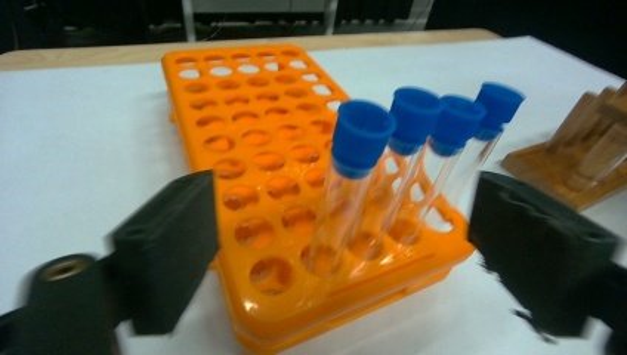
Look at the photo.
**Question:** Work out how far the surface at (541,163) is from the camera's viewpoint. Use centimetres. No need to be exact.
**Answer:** Maybe 28 centimetres.

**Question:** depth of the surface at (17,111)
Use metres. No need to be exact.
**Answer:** I'd estimate 0.26 metres.

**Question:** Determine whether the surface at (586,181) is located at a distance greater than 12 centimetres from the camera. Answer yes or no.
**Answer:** yes

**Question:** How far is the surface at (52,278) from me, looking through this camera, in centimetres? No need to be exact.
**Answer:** I'd estimate 6 centimetres.

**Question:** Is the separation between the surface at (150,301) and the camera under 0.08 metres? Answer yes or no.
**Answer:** yes

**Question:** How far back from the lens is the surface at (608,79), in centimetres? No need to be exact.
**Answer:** Around 49 centimetres.

